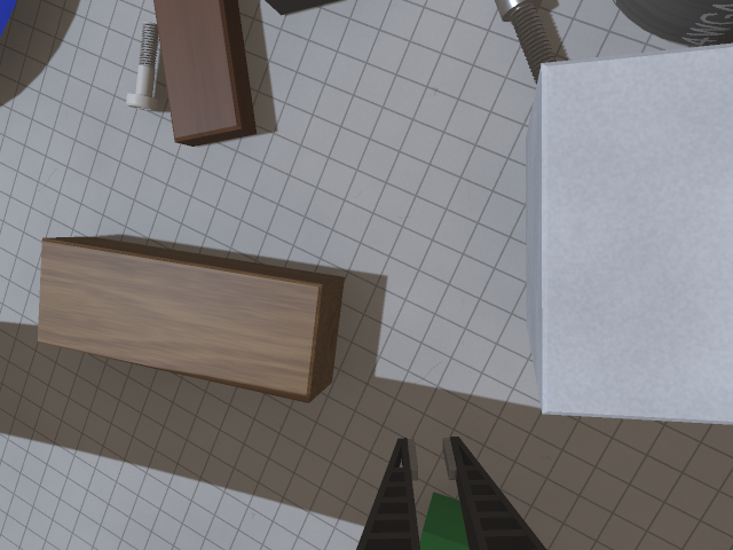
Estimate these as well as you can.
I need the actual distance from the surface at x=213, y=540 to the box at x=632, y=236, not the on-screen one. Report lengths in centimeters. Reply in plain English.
Straight-line distance, the surface at x=213, y=540 to the box at x=632, y=236: 20.1 centimetres.
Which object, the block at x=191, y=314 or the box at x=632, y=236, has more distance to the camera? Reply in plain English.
Of the block at x=191, y=314 and the box at x=632, y=236, the one sitting further away is the block.
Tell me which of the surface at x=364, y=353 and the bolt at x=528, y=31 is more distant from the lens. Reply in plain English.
Between the surface at x=364, y=353 and the bolt at x=528, y=31, the more distant from the lens is the surface at x=364, y=353.
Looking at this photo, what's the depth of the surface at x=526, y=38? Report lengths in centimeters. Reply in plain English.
The surface at x=526, y=38 sits 16.0 centimetres from the camera.
